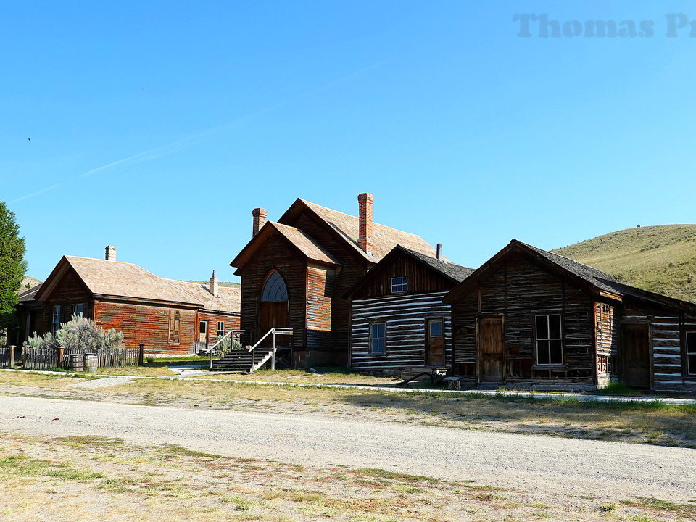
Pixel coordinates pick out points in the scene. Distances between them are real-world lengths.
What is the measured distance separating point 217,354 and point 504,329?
51.8 feet

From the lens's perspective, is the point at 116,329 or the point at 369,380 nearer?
the point at 369,380

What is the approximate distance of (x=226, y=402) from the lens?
799 inches

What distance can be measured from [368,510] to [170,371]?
26406 millimetres

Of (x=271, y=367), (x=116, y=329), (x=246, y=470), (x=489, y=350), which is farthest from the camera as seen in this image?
(x=116, y=329)

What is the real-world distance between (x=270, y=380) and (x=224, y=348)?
30.9ft

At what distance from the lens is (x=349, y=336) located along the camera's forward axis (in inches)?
1312

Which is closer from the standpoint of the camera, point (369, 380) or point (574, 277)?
point (574, 277)

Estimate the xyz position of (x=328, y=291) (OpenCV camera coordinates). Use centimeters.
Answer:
(-99, 159, 3732)

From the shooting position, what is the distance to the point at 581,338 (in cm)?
2397

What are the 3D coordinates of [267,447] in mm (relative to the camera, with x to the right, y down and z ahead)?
(-1279, 2980, 11568)

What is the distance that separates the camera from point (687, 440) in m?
12.9

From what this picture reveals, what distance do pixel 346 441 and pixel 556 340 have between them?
14.3 m

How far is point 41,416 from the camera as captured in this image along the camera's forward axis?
16215mm

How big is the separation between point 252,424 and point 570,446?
6299mm

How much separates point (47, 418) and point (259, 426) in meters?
4.96

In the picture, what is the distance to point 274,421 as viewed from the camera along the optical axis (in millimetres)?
15358

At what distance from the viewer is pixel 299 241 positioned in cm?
3651

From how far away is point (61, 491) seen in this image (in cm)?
805

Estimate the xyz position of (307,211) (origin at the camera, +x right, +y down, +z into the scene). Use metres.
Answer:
(-2.18, -2.69, 39.32)

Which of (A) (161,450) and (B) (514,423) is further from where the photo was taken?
(B) (514,423)

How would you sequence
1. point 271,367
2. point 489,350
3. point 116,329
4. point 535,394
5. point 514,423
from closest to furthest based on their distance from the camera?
1. point 514,423
2. point 535,394
3. point 489,350
4. point 271,367
5. point 116,329

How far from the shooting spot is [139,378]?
89.7 ft
